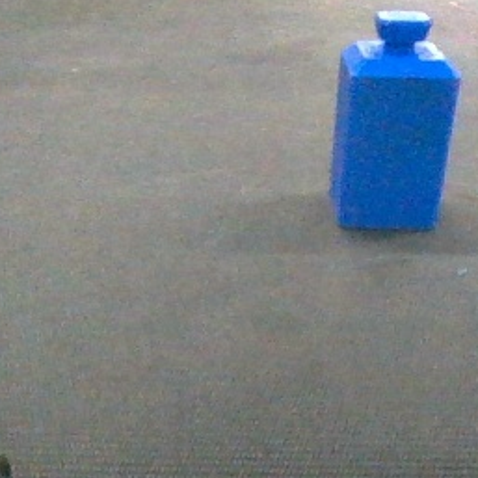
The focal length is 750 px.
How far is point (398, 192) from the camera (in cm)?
33.6
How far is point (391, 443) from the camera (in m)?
0.225
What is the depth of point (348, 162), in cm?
32.9
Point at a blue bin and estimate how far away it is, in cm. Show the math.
Position in the image: (397, 84)
Endpoints: (387, 228), (405, 12)
Span in the image = √((405 − 387)² + (228 − 12)²) = 217 px
Real span ≈ 9.2 cm
Distance from the camera = focal length × real span ÷ span in the image = 750 × 9.2 ÷ 217 = 31.8 cm
